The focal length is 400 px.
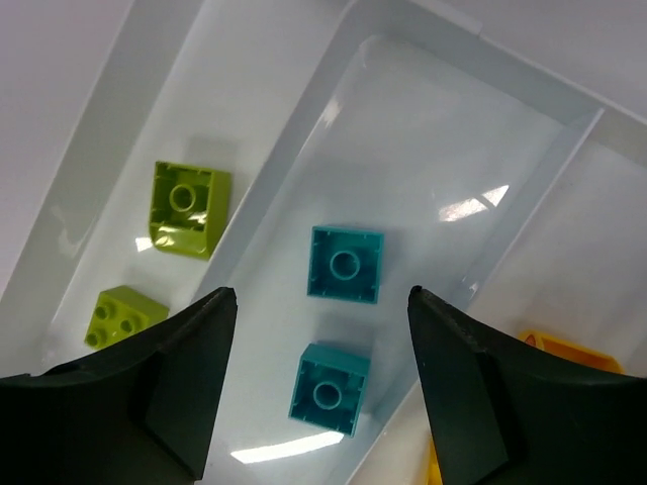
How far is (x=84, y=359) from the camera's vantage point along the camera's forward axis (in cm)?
8.3

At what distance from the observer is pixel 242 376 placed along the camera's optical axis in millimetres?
213

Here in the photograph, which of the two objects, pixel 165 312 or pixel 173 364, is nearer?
pixel 173 364

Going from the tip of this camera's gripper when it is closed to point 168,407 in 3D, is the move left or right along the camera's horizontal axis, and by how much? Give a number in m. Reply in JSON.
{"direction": "left", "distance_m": 0.033}

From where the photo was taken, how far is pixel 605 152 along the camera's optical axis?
6.68 inches

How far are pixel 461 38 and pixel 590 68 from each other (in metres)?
0.064

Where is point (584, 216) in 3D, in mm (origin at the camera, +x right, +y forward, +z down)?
(117, 174, -11)

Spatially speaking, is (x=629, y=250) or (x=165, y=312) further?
(x=165, y=312)

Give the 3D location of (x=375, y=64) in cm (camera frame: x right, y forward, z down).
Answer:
(2.6, 18.7, -8.4)

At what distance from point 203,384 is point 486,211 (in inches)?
5.53

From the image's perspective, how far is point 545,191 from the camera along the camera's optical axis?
163mm

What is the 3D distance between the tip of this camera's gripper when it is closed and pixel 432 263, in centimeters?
6.7

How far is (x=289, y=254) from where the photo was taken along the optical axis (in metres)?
0.202

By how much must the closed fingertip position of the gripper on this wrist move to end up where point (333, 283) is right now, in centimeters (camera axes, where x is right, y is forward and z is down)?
(0.6, 3.0, -0.2)

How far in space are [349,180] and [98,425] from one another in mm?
153

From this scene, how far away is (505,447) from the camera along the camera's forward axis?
0.226ft

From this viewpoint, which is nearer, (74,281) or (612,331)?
(612,331)

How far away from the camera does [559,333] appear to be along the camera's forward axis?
17.9 cm

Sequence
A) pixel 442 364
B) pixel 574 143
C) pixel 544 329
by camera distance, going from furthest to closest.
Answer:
pixel 544 329 → pixel 574 143 → pixel 442 364

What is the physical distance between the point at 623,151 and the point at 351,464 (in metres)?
0.190

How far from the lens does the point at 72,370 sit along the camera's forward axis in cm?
7.4

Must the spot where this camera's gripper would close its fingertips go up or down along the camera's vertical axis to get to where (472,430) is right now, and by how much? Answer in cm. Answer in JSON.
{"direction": "down", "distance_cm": 2.0}

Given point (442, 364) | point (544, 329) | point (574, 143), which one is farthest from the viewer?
point (544, 329)

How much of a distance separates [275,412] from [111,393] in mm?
161

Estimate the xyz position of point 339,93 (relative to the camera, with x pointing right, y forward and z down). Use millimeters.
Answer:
(9, 192, -71)

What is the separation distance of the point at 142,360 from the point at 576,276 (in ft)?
0.587

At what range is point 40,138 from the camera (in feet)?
0.761
